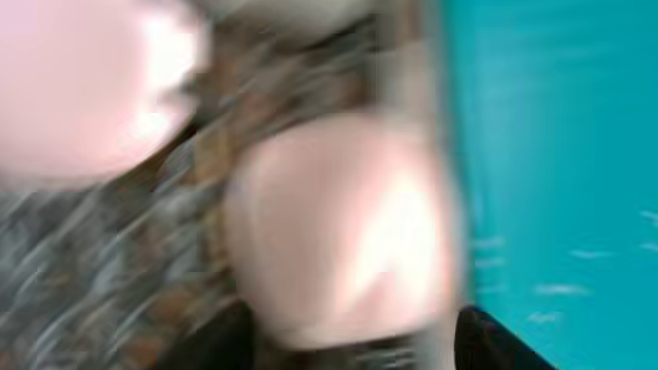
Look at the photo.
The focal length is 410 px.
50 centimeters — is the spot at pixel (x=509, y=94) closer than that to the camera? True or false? True.
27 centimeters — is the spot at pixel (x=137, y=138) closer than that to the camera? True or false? True.
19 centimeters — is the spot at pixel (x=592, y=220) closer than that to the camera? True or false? False.
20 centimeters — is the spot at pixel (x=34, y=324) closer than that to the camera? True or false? False.
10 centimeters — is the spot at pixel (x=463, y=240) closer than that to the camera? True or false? False.
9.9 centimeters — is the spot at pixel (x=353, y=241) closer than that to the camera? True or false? False.
